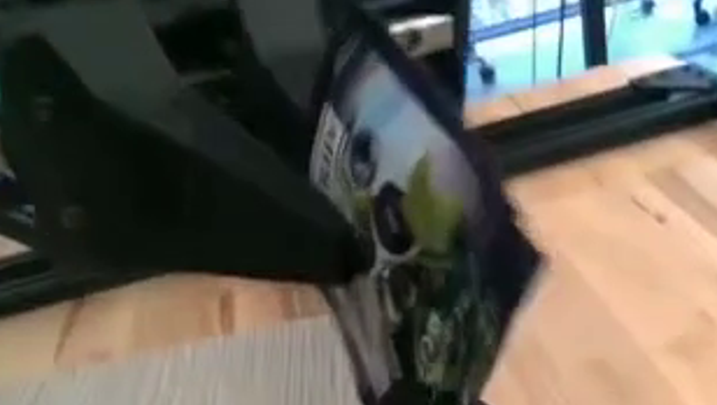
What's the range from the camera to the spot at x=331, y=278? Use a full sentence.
The z-distance from the camera to the spot at x=331, y=278 is 127 mm.

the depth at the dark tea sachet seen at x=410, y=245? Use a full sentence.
The estimated depth of the dark tea sachet seen at x=410, y=245 from the camera is 106 mm.

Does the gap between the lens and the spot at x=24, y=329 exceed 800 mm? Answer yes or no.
No

